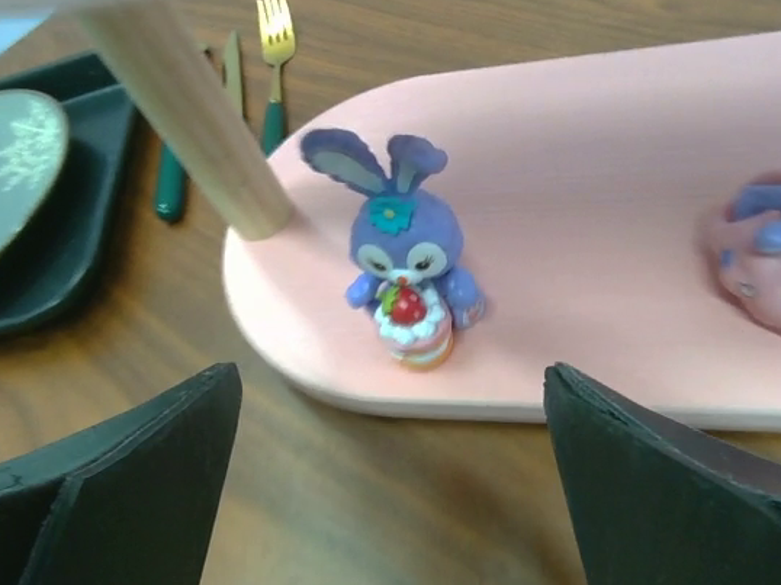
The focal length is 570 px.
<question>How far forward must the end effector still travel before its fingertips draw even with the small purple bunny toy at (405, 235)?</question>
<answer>0.045 meters</answer>
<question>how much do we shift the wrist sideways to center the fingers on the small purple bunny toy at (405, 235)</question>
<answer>right by 0.005 meters</answer>
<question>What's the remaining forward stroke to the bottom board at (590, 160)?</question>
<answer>0.117 meters</answer>
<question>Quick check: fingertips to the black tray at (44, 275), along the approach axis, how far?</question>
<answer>0.142 meters</answer>
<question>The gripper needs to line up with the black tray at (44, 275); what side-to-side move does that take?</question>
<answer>left by 0.201 meters</answer>
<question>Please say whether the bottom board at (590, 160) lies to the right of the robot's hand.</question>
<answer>yes</answer>
